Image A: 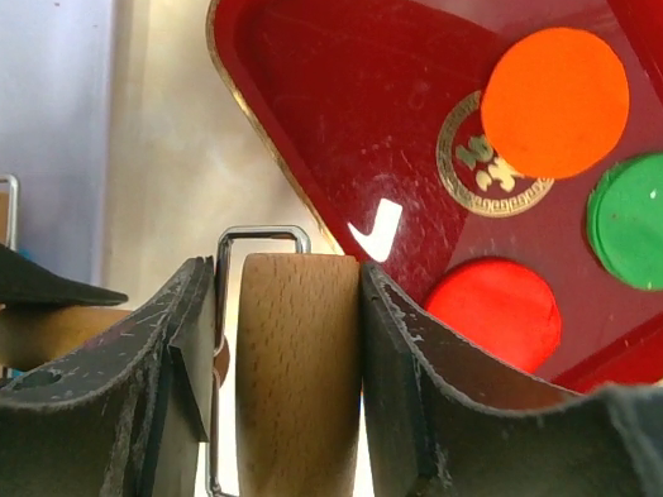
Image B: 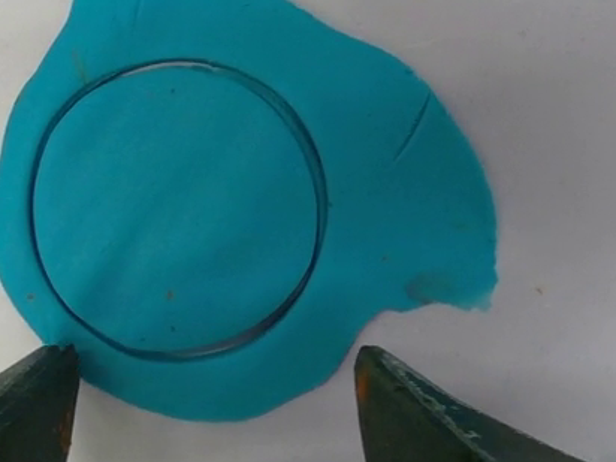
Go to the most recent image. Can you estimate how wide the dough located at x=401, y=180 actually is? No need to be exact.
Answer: 10 cm
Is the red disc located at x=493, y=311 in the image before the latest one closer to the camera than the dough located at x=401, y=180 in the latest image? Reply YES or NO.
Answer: NO
